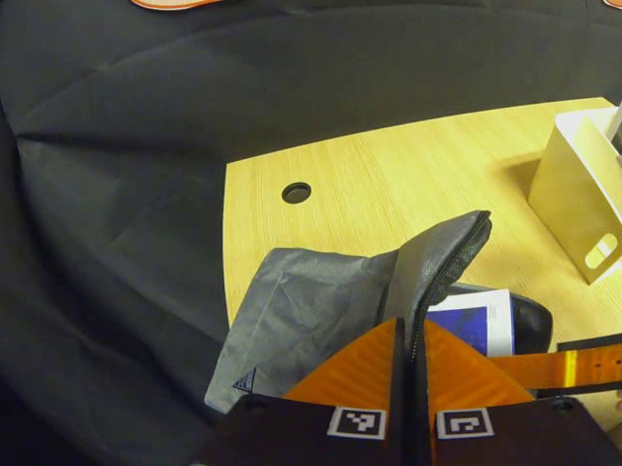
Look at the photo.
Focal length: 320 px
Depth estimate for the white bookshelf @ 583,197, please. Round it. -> About 13 in from the camera.
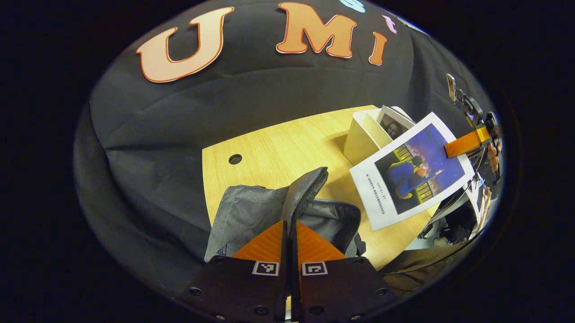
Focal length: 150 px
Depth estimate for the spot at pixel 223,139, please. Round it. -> About 24 in from the camera.
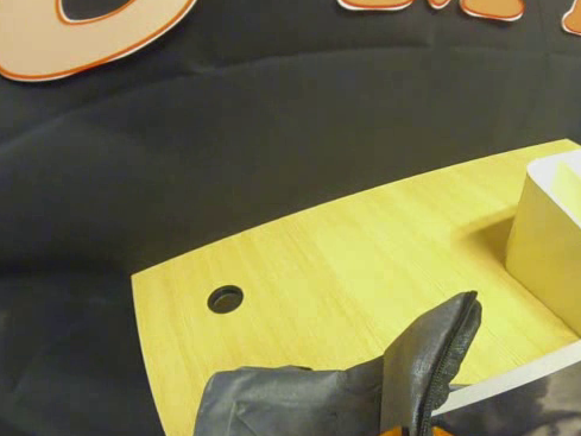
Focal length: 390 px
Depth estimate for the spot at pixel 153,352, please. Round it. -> About 20 in from the camera.
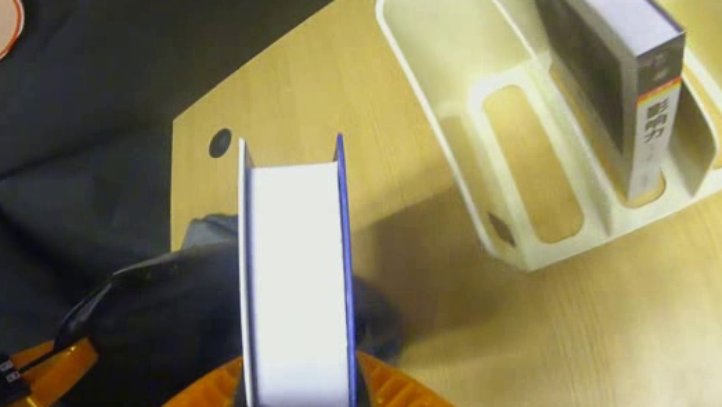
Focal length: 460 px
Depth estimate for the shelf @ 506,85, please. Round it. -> About 17 in from the camera.
